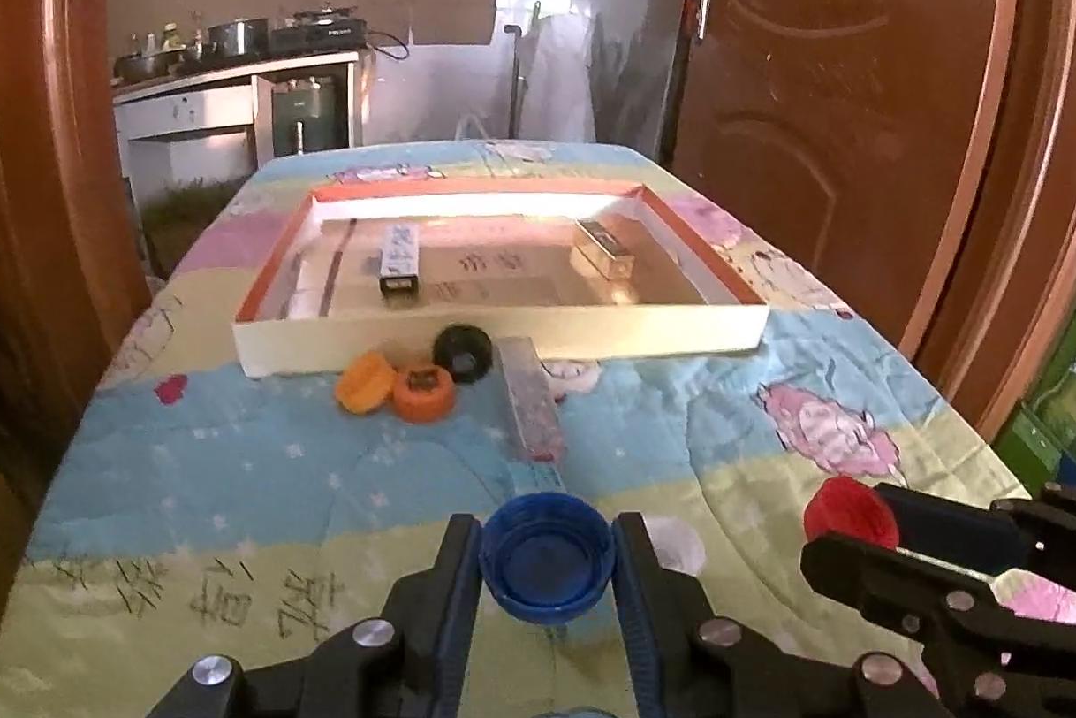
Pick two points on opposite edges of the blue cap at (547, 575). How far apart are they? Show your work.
Real span: about 3.0 cm
Endpoints: (547, 492), (547, 626)
Apparent span = 626 - 492 = 134 px
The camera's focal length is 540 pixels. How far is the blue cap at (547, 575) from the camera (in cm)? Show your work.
Depth = focal length * real span / apparent span = 540 * 3.0 / 134 = 12.1 cm
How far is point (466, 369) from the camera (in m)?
0.267
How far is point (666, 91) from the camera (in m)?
1.247
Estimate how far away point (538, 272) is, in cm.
36.6
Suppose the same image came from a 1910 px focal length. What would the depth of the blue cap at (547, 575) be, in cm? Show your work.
Depth = focal length * real span / apparent span = 1910 * 3.0 / 134 = 42.8 cm
